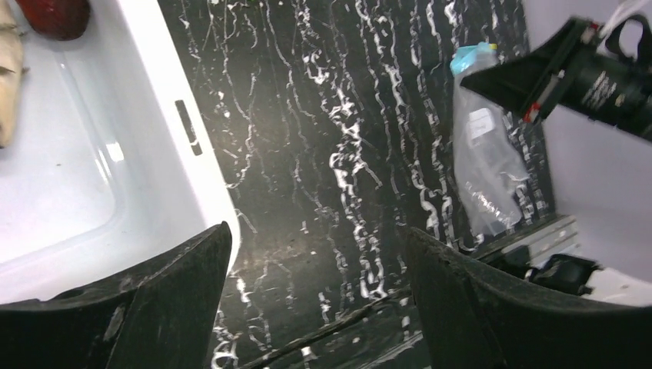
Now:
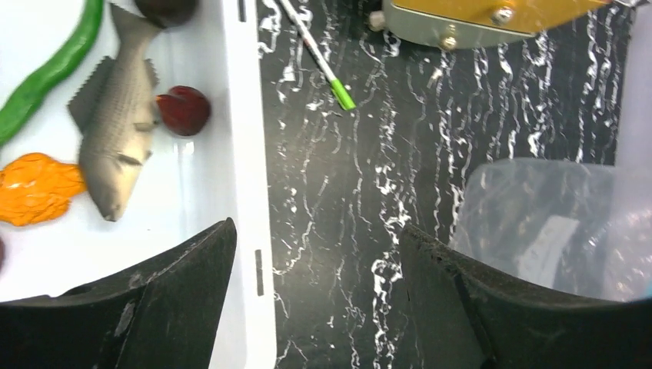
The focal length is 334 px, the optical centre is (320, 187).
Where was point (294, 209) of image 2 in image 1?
[227, 114]
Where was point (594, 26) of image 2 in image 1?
out of view
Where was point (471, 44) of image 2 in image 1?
out of view
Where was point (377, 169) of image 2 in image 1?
[304, 59]
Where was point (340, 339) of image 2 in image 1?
[319, 243]
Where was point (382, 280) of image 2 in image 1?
[344, 174]
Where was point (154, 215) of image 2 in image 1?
[60, 146]
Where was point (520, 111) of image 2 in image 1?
out of view
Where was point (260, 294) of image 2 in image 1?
[197, 153]
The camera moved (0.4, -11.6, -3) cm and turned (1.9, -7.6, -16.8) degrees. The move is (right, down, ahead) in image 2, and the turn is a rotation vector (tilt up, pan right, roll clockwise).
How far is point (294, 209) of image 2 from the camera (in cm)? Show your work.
Match in image 1: (227, 114)
Lens distortion: small
Without the rotation = (227, 114) rotated by (-1.9, 7.6, 16.8) degrees = (296, 110)
Disparity in y = 110 - 209 = -99 px
Pixels from centre = 110 - 187 = -77 px
Depth = (focal length * move down - pixels from centre * move ahead) / disparity = (334 * (-11.6) - (-77) * (-3)) / (-99) = (-3874.4 - 231) / (-99) = -4105.4 / (-99) = 41.5 cm
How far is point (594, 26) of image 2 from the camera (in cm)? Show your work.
Match in image 1: out of view, so can't triangulate
Depth by eye ≈ 60.4 cm
